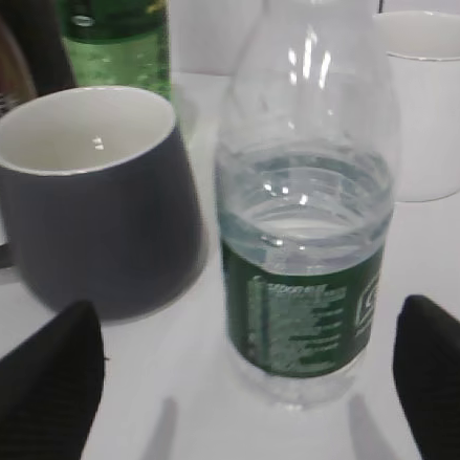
What depth would a depth sensor at the camera report for the cup at pixel column 88, row 170? 7.5 inches.
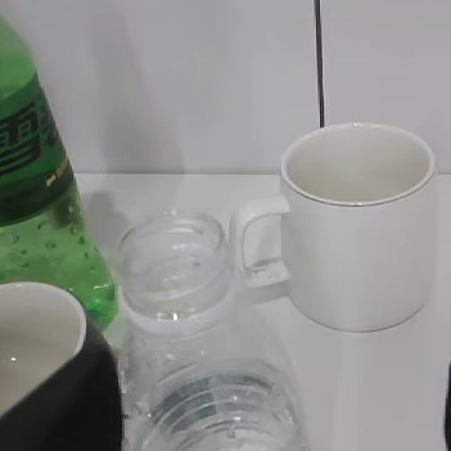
What depth would a depth sensor at the camera report for the cup at pixel column 353, row 206? 11.6 inches.
